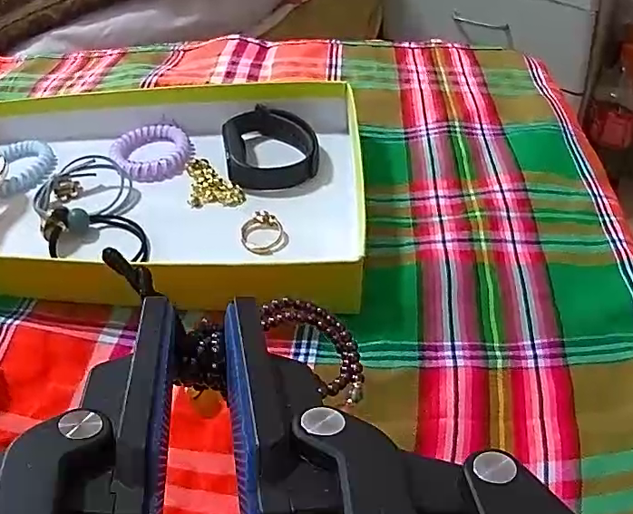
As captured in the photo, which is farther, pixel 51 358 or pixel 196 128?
pixel 196 128

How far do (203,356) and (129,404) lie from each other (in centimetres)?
4.1

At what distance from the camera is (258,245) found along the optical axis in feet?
0.90

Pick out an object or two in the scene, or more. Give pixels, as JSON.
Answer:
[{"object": "dark bead bracelet", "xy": [316, 343]}]

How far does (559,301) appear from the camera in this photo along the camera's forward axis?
0.24 metres

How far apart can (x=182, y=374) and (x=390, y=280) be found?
14.7 centimetres

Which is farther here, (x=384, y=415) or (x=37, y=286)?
(x=37, y=286)

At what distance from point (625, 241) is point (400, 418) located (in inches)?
6.21

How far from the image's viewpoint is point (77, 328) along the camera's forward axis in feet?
0.78

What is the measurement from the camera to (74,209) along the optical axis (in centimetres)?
27.1

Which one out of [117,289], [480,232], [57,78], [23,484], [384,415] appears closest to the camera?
[23,484]

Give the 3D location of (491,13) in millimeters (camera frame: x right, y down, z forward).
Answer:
(303, -378, 819)

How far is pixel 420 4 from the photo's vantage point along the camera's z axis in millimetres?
886

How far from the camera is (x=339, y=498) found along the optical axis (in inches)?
2.79

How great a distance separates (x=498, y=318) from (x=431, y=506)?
0.18 m

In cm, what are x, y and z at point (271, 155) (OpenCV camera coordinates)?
(-2.6, -6.0, 32.6)

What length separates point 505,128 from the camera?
34.0 cm

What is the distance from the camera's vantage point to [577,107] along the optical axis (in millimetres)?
837
